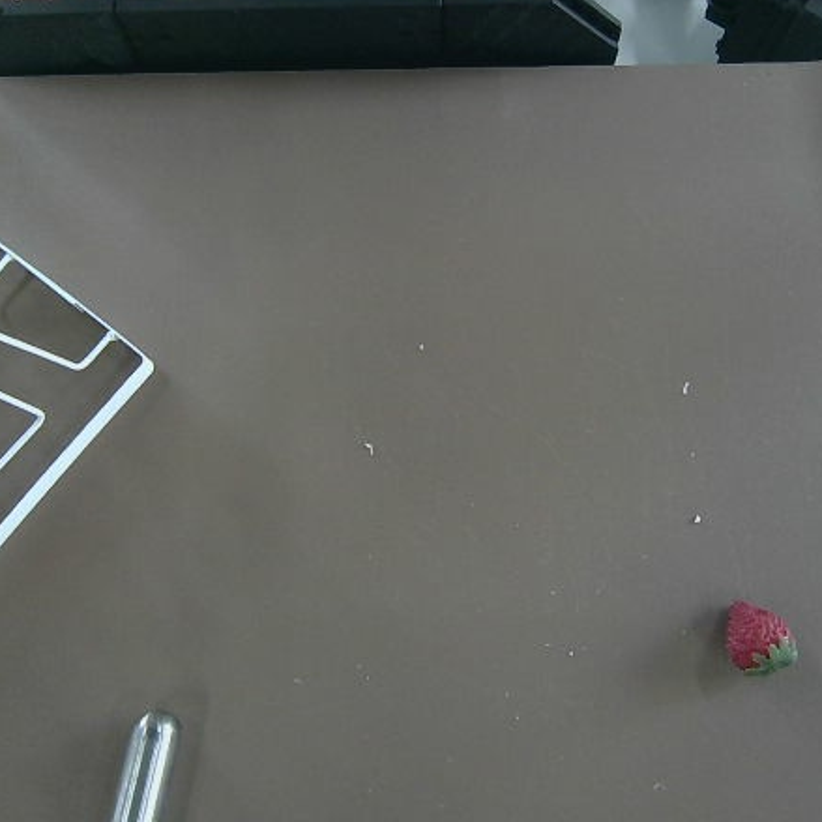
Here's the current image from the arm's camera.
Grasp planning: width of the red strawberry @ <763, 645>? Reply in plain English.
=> 3.0 cm wide.
